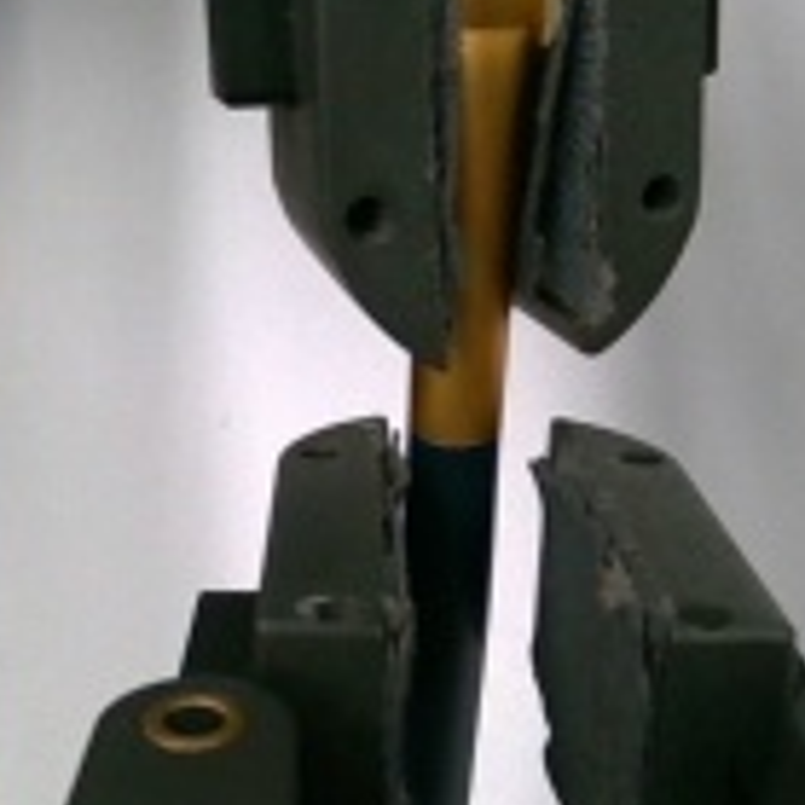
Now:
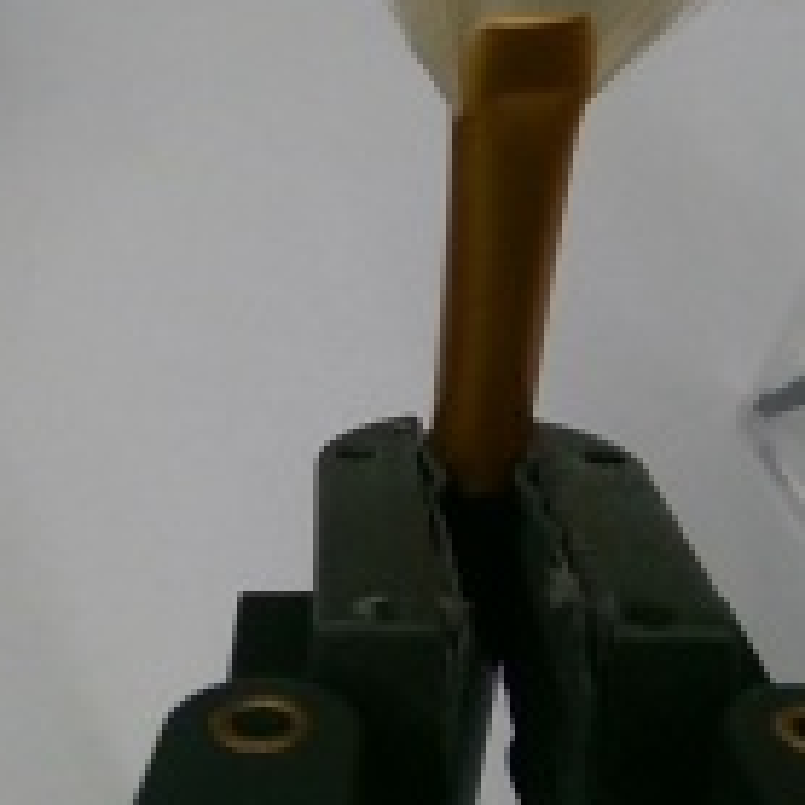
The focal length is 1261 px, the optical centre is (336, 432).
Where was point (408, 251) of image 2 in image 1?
out of view
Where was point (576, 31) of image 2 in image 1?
moved
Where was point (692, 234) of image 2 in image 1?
out of view
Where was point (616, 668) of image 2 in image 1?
on the gripper
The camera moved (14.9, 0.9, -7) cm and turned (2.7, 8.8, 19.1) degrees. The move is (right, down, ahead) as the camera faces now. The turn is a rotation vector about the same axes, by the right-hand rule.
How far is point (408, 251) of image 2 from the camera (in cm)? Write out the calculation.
Same point in image 1: out of view, so can't triangulate
Estimated depth ≈ 29.5 cm
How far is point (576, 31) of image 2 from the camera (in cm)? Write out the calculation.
Same point in image 1: it moved, so can't triangulate
Estimated depth ≈ 8.1 cm
